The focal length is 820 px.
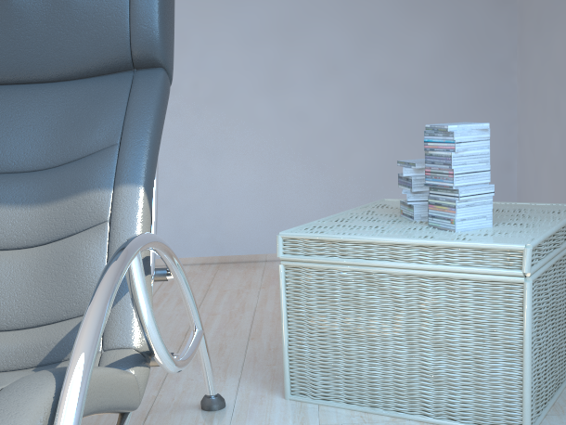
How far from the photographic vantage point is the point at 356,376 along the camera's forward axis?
91.3 inches

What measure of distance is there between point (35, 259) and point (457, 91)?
10.1ft

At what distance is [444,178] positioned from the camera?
2.27 meters

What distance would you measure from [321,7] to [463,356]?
264 cm

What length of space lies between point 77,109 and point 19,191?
9.6 inches

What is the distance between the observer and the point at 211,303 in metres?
3.66

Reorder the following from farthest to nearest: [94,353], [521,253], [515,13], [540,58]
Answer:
1. [515,13]
2. [540,58]
3. [521,253]
4. [94,353]

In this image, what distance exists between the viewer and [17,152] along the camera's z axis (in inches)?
76.1

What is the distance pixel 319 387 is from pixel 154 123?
950 millimetres

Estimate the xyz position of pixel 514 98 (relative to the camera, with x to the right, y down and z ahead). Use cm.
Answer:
(123, -60, 438)

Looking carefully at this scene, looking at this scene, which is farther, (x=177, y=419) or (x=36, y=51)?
(x=177, y=419)

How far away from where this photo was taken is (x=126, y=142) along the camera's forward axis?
1.88m

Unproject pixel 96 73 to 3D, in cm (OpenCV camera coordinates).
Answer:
(-45, -34, 203)

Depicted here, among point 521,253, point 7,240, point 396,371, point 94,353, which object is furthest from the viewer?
point 396,371

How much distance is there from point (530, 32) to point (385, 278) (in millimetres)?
2339

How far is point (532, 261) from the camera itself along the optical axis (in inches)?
82.5

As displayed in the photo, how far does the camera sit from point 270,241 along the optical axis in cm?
452

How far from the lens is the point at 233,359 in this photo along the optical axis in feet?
9.39

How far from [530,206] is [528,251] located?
691 millimetres

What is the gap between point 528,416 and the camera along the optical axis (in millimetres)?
2064

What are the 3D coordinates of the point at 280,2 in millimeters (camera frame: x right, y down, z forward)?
(-11, -1092, 4342)

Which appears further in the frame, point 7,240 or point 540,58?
point 540,58

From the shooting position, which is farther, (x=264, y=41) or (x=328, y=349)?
(x=264, y=41)
